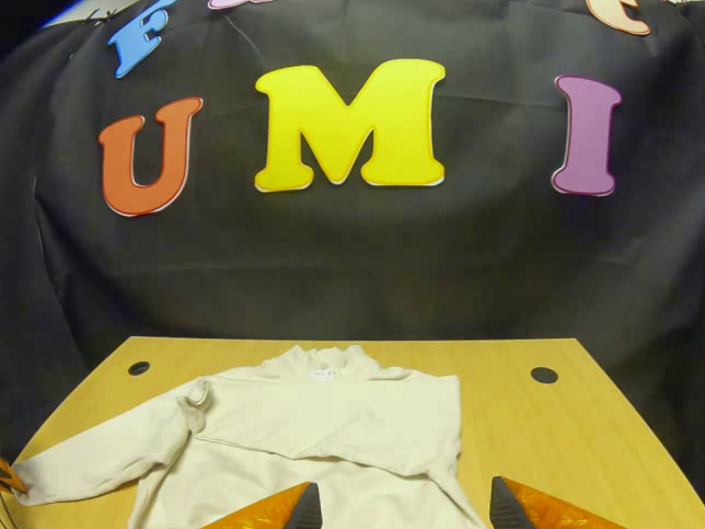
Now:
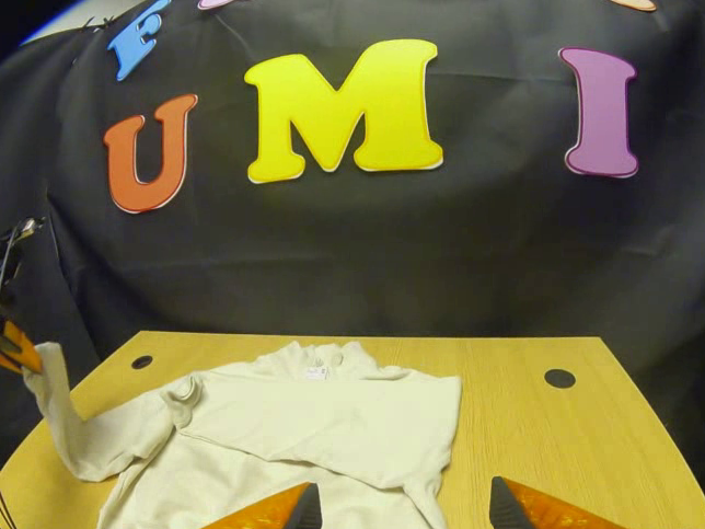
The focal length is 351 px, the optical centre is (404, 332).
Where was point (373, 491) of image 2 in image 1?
[399, 479]
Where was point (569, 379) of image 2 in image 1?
[553, 376]
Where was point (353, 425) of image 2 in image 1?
[368, 422]
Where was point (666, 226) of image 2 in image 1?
[638, 239]
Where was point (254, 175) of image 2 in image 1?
[261, 184]
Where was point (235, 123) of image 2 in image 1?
[243, 130]
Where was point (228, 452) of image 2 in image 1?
[250, 453]
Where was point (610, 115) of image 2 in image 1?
[594, 139]
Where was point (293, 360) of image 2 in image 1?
[299, 364]
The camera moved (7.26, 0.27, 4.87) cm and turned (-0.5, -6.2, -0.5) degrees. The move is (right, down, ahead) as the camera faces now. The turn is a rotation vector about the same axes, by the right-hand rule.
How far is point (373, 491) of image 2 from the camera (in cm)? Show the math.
In image 1: (399, 479)
Lens distortion: too large to triangulate
Depth ≈ 36.7 cm
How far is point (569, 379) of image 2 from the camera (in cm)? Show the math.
In image 1: (553, 376)
Lens distortion: too large to triangulate
Depth ≈ 57.1 cm
